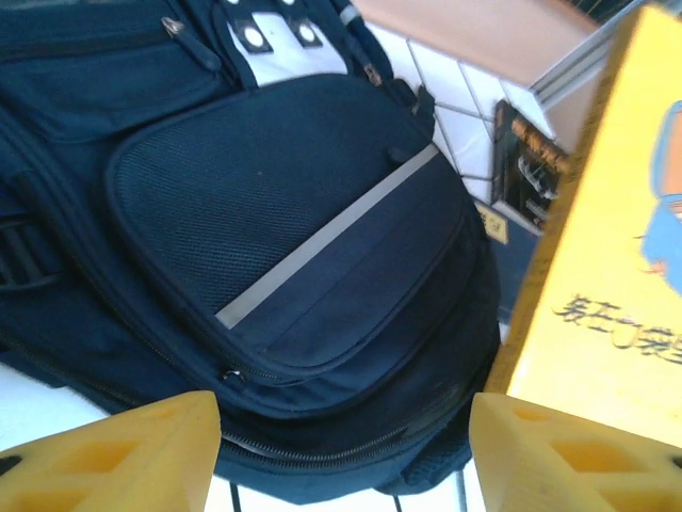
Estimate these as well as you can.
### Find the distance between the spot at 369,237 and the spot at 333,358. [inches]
3.2

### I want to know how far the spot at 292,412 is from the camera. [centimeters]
20.6

